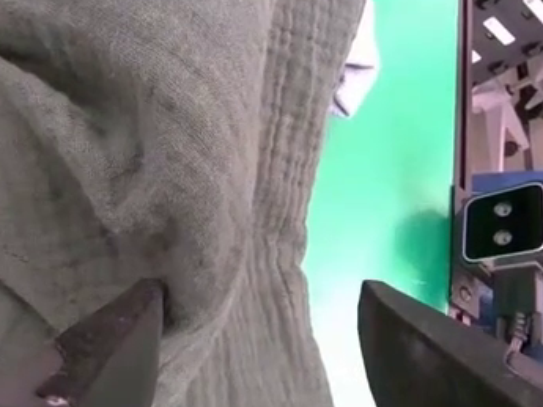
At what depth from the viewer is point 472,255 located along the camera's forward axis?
29.0 centimetres

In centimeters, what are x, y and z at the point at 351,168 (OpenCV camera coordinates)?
(4.1, -1.8, 27.9)

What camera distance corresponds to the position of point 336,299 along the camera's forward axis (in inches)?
9.46

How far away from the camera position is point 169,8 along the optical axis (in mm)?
115

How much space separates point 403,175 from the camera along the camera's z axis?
0.307 metres

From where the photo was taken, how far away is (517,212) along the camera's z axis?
0.933 ft

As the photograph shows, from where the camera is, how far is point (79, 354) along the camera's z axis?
6.7cm

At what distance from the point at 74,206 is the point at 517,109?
8.596 ft

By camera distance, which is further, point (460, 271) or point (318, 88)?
point (460, 271)

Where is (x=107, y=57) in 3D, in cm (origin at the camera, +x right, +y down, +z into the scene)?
(-3.6, -3.2, 10.9)

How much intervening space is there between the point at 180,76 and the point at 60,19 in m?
0.030

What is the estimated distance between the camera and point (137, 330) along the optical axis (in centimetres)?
8.0

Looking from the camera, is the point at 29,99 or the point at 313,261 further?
the point at 313,261

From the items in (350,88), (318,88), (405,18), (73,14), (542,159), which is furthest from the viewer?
(542,159)

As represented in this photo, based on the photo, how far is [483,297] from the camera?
0.299 m

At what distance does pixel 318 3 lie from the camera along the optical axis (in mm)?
175

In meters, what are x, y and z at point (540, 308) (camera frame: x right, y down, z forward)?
(0.128, 0.051, 0.264)

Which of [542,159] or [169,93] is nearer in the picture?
[169,93]

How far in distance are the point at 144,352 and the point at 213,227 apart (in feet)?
0.112

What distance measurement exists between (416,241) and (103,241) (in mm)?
216

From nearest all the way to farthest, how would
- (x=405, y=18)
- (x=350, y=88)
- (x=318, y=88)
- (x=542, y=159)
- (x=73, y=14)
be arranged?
(x=73, y=14) < (x=318, y=88) < (x=350, y=88) < (x=405, y=18) < (x=542, y=159)

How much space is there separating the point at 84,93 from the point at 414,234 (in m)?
0.222
